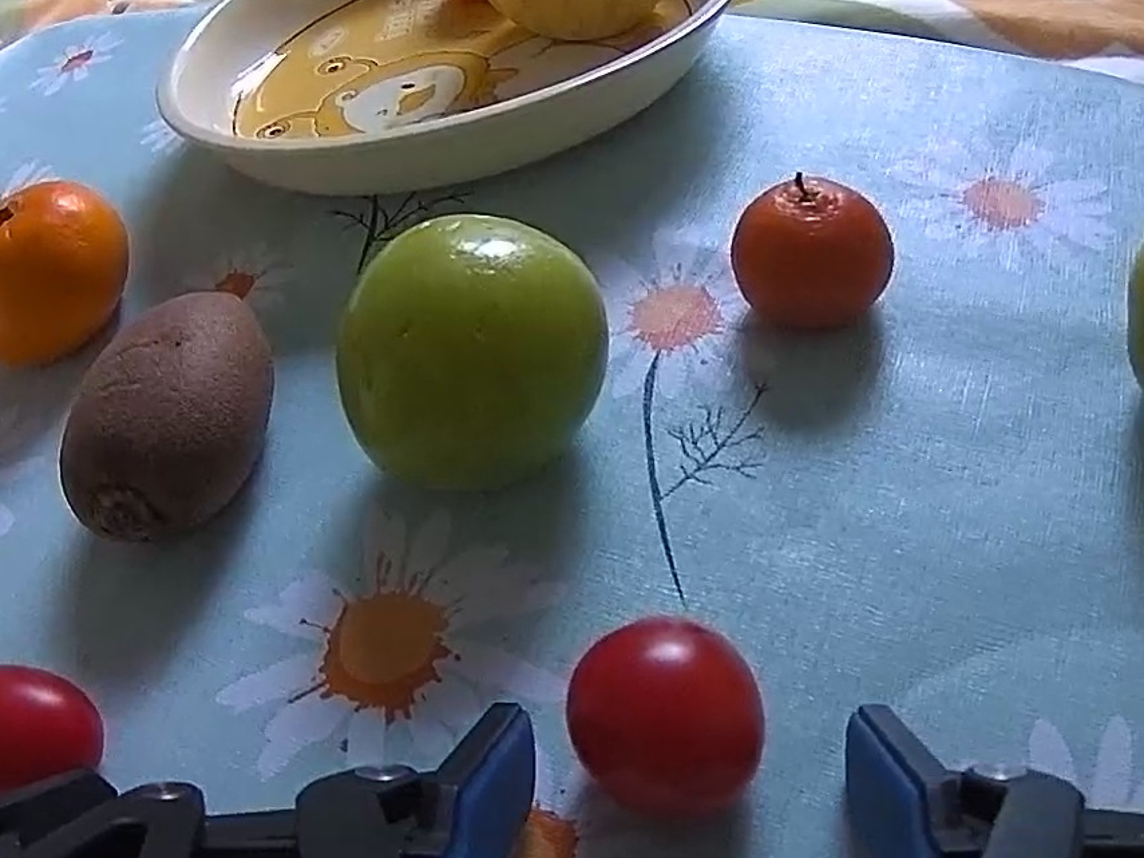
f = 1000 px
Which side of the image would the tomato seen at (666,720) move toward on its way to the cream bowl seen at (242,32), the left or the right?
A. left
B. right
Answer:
A
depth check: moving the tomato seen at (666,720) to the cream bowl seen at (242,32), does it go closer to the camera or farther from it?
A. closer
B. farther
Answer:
B
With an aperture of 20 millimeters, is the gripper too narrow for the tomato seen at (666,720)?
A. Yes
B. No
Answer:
A
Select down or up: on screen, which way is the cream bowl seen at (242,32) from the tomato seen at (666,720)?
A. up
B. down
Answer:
A
